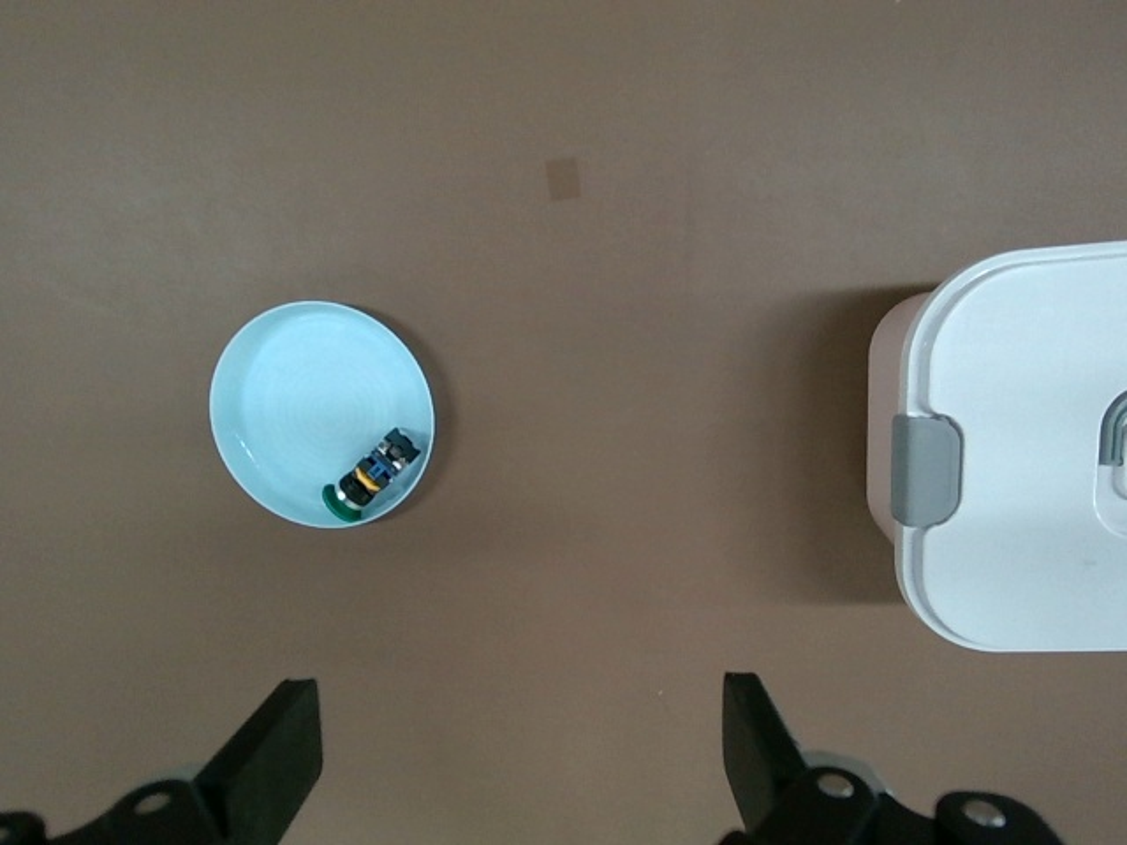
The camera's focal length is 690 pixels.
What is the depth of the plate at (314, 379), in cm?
56.2
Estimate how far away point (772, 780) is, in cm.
11.4
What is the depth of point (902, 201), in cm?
50.2
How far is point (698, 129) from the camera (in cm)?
50.3
